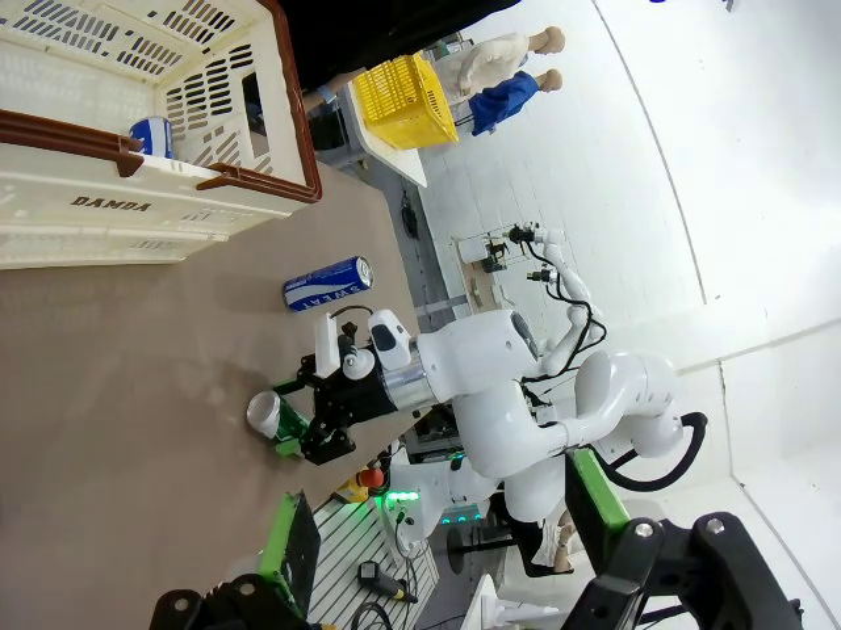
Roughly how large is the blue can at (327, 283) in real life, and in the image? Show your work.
True span ≈ 13.8 cm
Edge pixels: (284, 298), (369, 270)
Apparent span = √((369 − 284)² + (298 − 270)²) = 89 px
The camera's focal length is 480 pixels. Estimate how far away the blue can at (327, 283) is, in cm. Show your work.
Distance from the camera = focal length × true span / apparent span = 480 × 13.8 / 89 = 74.4 cm
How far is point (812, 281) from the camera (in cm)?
336.2
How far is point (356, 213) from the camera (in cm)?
111.8
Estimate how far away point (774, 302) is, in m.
3.548
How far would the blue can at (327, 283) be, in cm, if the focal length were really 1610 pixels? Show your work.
Distance from the camera = focal length × true span / apparent span = 1610 × 13.8 / 89 = 249.6 cm
